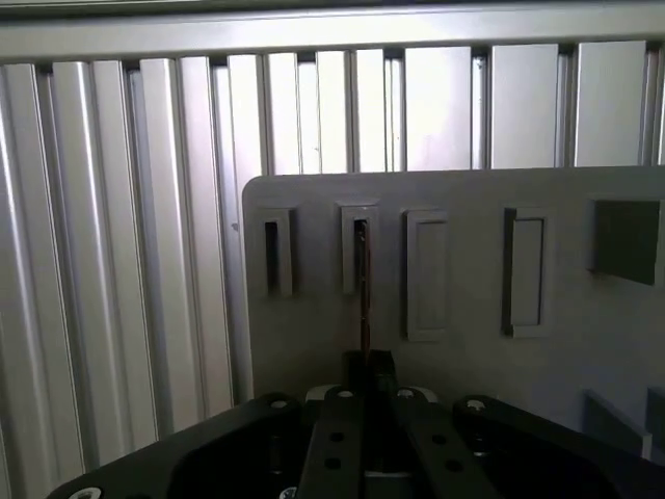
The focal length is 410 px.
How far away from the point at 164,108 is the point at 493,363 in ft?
0.635

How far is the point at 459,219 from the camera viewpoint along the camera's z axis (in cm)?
18.4

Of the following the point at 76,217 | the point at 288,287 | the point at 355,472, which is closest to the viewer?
the point at 355,472

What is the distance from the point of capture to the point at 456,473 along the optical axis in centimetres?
7.5

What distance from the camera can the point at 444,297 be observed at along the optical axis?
18.4 centimetres

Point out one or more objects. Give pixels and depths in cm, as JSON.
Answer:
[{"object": "grey fixture", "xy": [469, 355], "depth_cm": 19.4}]

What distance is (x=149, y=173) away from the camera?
19.2cm

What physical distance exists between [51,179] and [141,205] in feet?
0.144

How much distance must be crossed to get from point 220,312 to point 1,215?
0.113 meters

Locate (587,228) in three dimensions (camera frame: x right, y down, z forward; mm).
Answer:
(116, -12, 186)

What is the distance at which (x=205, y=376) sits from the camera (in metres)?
0.203

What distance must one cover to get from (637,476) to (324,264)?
132 mm

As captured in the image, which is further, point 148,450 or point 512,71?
point 512,71

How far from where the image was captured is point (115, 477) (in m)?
0.078

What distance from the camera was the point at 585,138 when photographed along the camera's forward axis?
188 millimetres

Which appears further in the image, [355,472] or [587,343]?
[587,343]

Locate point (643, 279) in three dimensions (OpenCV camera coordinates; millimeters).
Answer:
(121, 10, 158)

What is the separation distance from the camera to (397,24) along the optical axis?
0.597 feet
